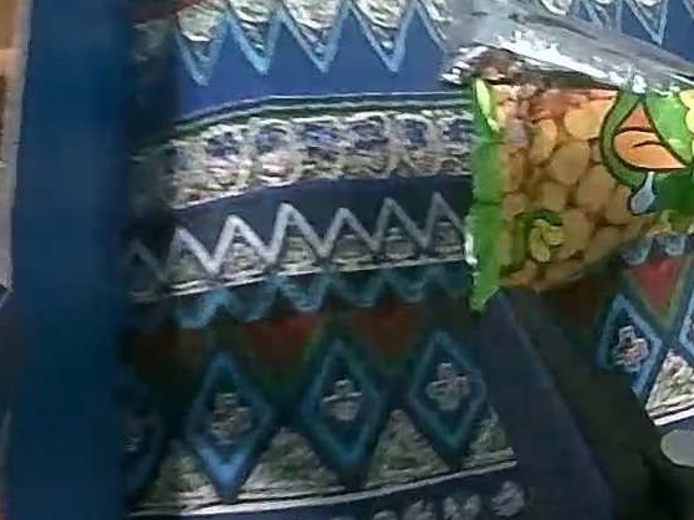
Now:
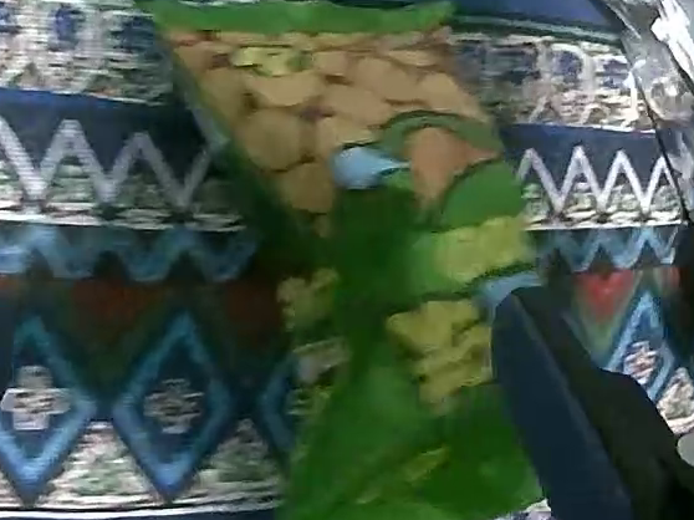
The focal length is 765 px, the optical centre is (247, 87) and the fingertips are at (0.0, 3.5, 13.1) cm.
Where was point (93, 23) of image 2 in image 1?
[432, 128]
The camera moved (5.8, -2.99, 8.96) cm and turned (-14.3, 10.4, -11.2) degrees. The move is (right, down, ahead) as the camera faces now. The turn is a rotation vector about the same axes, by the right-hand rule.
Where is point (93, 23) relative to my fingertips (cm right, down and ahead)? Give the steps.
Match in image 1: (432, 128)
Lens distortion: small
With the camera's turn undone = (432, 128) rotated by (14.3, -10.4, 11.2) degrees = (299, -41)
Shift in x = 299 − 93 = 206 px
Pixels from centre = 299 − 247 = 52 px
Depth = (focal length × move right − pixels from centre × move ahead) / shift = (765 × 5.8 − 52 × 8.96) / 206 = (4437 − 465.92) / 206 = 3971.08 / 206 = 19.3 cm
Right of the camera = (x − centre x) × depth / focal length = (93 − 247) × 19.3 / 765 = -3.9 cm
Down from the camera = (y − centre y) × depth / focal length = (23 − 87) × 19.3 / 765 = -1.6 cm
From the fingertips = (right, down, depth) − fingertips = (-3.9, -1.6, 19.3) − (0.0, 3.5, 13.1) = (-3.9, -5.1, 6.2) cm
Would the fingertips close on that exact spot? no
